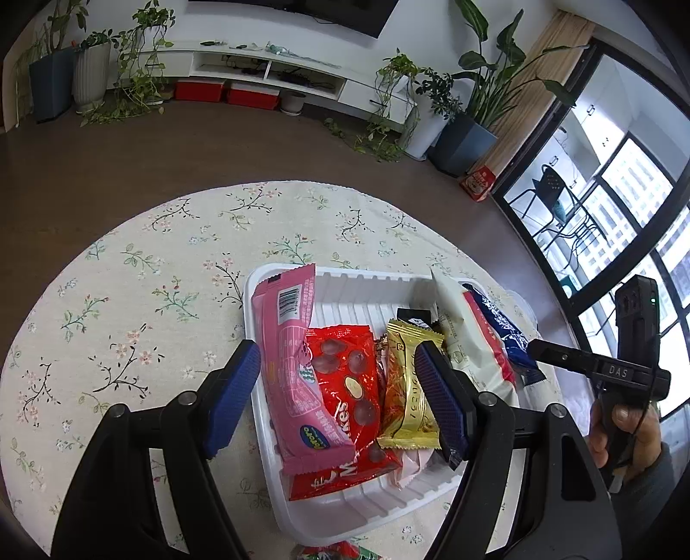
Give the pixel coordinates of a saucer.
not found
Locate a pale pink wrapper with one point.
(413, 463)
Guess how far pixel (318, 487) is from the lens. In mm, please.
119
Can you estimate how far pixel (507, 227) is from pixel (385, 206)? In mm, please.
2232
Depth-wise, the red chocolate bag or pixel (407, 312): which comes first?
red chocolate bag
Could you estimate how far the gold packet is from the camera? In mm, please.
162
